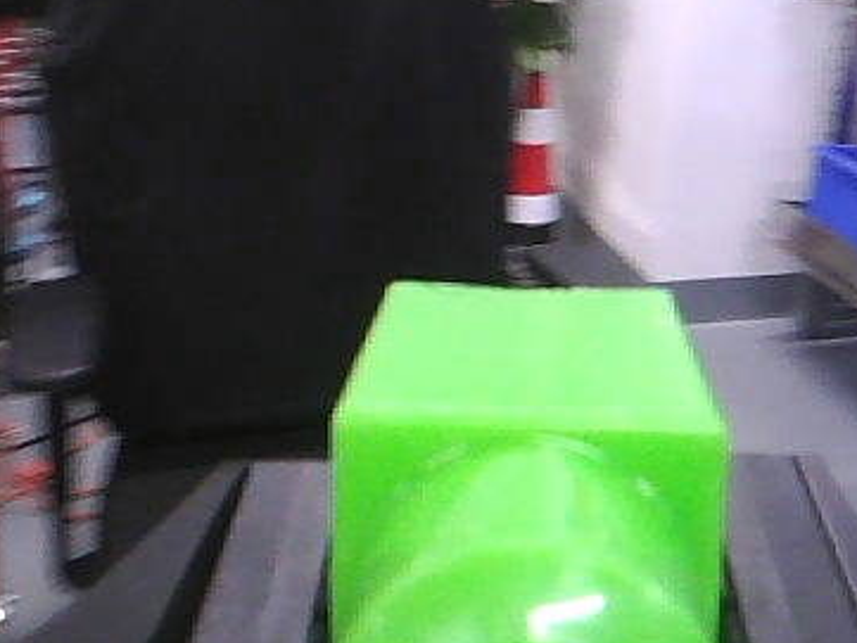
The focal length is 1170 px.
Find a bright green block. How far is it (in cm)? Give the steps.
Pixel: (528, 373)
Opposite edges: (331, 552), (725, 552)
Apparent size = 725 - 331 = 394 px
Physical size ≈ 2.9 cm
Depth = focal length · physical size / apparent size = 1170 · 2.9 / 394 = 8.6 cm
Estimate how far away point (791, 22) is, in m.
2.559
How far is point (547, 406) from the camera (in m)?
0.088
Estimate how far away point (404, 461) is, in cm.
8.7
